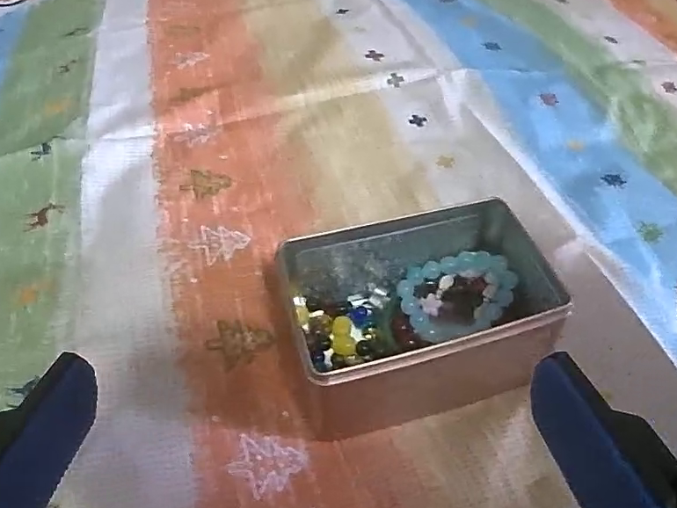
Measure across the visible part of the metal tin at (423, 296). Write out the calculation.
Real size ~ 11.2 cm
Endpoints: (407, 216), (447, 410)
Apparent size = sqrt((447 - 407)**2 + (410 - 216)**2) = 198 px
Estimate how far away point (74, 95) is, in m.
0.516
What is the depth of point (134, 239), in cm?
37.7
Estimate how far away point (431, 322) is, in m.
0.317
